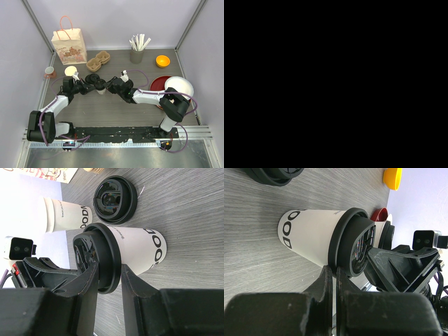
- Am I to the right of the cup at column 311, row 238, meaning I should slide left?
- yep
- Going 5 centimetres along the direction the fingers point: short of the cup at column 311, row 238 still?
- nope
